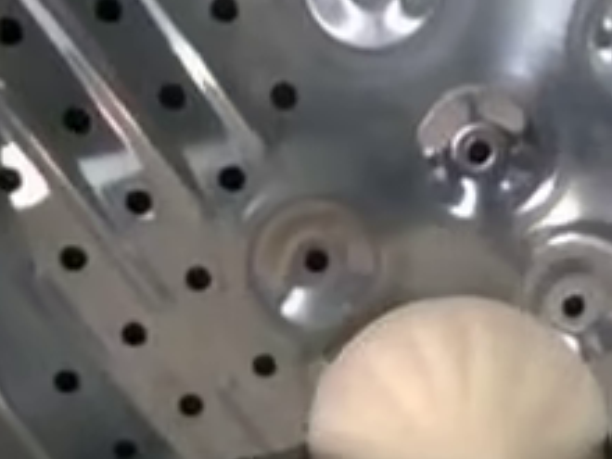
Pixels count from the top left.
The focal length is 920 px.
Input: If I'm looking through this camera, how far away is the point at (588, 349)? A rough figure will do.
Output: 10 inches
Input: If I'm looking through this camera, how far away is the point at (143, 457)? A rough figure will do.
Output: 10 inches
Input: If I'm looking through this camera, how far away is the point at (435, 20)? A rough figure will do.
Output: 9 inches
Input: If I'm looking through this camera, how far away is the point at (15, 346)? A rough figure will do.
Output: 10 inches
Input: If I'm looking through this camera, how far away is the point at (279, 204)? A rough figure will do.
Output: 10 inches
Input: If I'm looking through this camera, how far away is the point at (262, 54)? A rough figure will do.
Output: 9 inches
